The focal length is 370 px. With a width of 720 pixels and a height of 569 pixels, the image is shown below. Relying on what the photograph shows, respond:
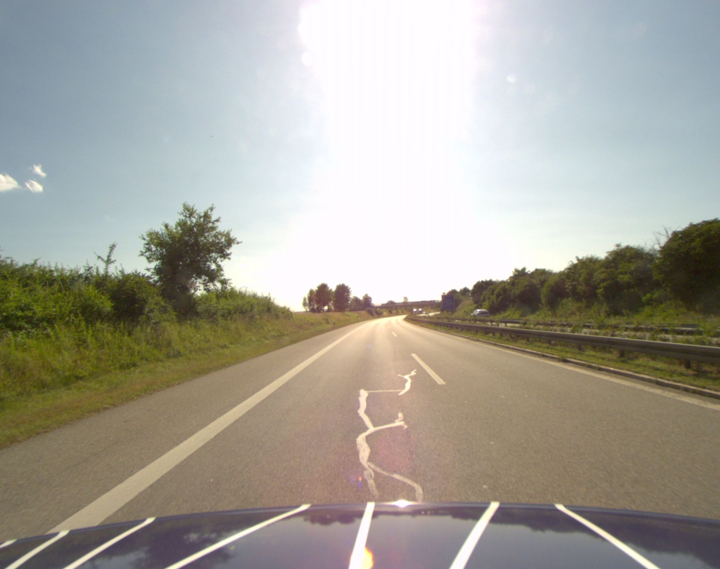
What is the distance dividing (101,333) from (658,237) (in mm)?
40893

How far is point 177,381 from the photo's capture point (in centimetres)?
949

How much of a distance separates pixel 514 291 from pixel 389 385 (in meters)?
59.4

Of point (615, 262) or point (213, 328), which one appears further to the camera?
point (615, 262)

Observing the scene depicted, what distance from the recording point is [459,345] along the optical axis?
57.5 feet

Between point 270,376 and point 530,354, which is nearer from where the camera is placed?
point 270,376

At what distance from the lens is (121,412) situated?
6.66 metres

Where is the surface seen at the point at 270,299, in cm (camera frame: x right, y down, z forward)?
(-889, 161, 3696)

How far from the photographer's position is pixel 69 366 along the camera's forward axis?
35.9 feet

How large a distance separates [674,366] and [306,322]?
1713 inches

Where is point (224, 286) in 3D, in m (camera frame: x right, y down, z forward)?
(-9.33, 0.25, 25.85)

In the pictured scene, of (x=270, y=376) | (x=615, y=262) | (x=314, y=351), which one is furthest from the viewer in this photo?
(x=615, y=262)

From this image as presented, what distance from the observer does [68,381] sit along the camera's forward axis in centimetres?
1034

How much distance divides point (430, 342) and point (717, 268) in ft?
77.9

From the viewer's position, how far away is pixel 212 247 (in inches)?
1003

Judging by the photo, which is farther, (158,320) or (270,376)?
(158,320)

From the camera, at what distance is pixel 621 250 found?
39822 millimetres

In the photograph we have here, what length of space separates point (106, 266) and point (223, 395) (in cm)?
1287

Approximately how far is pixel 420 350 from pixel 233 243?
1656 centimetres

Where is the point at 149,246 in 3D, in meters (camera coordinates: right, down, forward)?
(-13.82, -2.34, 25.03)

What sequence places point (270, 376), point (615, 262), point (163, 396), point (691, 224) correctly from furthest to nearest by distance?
point (615, 262) > point (691, 224) > point (270, 376) > point (163, 396)

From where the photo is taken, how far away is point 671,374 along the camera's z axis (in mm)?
7577

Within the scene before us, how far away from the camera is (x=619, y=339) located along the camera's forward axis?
9740 mm
